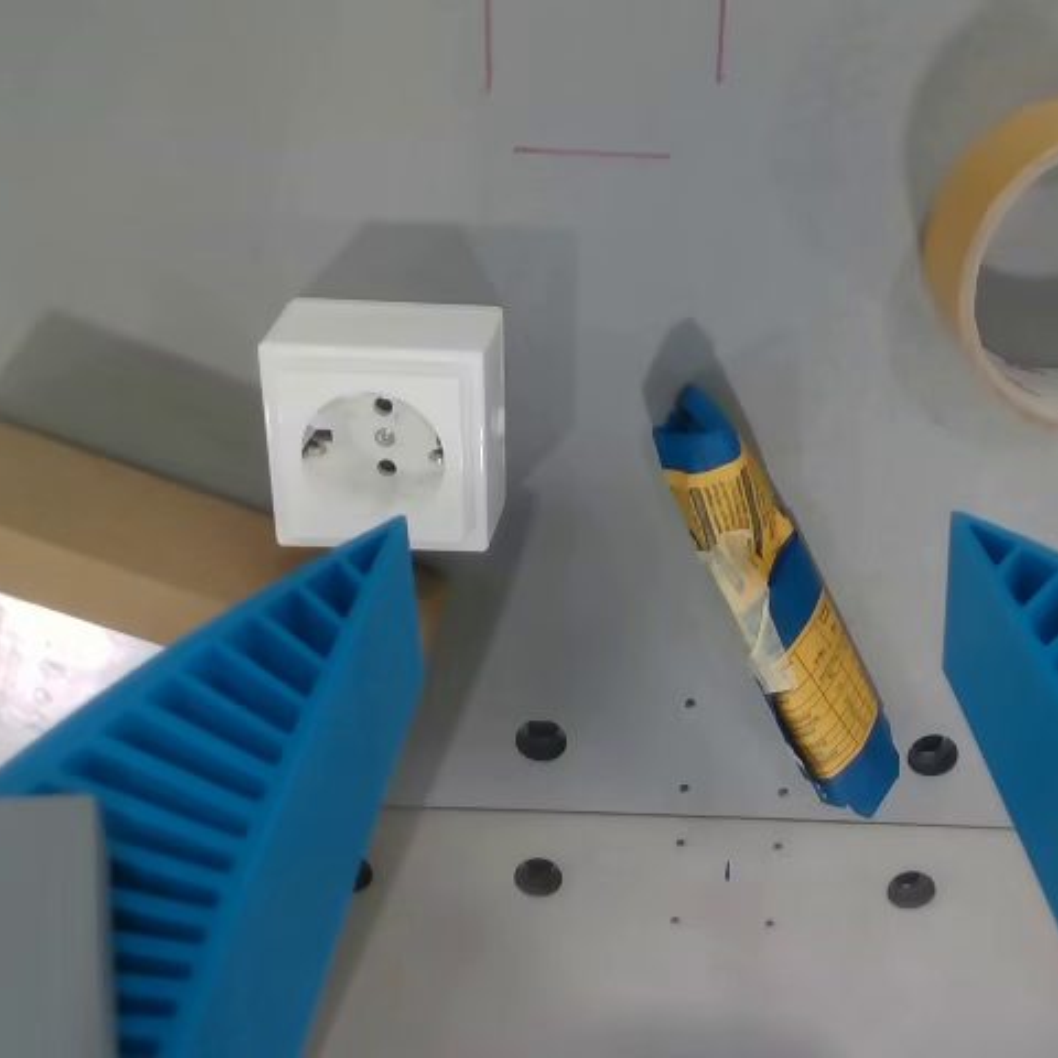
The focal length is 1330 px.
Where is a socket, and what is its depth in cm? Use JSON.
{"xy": [382, 424], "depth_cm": 38.7}
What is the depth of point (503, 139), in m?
0.382
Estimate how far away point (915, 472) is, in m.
0.431
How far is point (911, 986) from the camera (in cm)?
52.5
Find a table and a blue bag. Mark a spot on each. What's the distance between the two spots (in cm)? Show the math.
Table: at (186, 177), depth: about 38.5 cm
Blue bag: at (770, 600), depth: about 41.5 cm
Offset in the image plane: about 21.0 cm
Depth offset = 41.5 - 38.5 = 3.0 cm
Straight-line distance = sqrt(offset in the image plane^2 + depth offset^2) = sqrt(21.0^2 + 3.0^2) = 21.2 cm
